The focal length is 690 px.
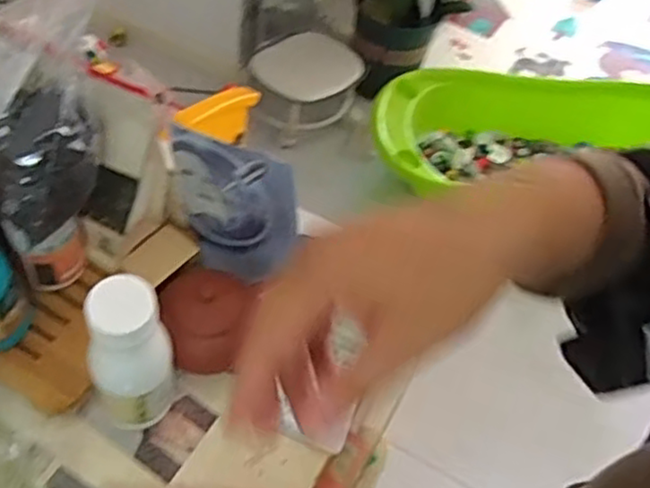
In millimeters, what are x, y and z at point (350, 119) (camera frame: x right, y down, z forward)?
(64, -357, 1965)

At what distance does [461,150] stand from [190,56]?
846 mm

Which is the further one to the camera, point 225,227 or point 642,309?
point 225,227

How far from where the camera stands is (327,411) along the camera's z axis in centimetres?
34.4

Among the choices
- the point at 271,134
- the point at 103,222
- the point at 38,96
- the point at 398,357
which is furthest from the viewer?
the point at 271,134

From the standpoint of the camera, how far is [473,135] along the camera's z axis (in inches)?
77.74

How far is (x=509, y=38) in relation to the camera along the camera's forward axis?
2.347 m

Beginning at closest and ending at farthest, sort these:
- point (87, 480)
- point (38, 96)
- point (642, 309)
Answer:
point (642, 309) < point (38, 96) < point (87, 480)

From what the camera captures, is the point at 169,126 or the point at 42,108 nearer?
the point at 42,108

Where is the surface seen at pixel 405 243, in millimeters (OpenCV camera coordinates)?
(32, -1, 297)

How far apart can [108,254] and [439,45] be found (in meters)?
1.874

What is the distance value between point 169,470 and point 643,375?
11.87 inches

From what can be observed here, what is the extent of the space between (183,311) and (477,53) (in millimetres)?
1993

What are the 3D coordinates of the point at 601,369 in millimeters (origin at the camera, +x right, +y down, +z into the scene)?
(118, 54, 325)

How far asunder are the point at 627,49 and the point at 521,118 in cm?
75.3

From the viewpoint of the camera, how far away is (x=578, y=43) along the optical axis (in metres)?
2.380

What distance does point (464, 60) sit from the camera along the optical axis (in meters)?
2.204

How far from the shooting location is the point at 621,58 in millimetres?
2331

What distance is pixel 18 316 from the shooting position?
0.469m

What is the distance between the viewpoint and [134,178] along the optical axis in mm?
488

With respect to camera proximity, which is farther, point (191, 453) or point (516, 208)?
point (191, 453)

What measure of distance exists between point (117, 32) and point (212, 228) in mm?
1662

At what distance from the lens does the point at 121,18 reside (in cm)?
195.0
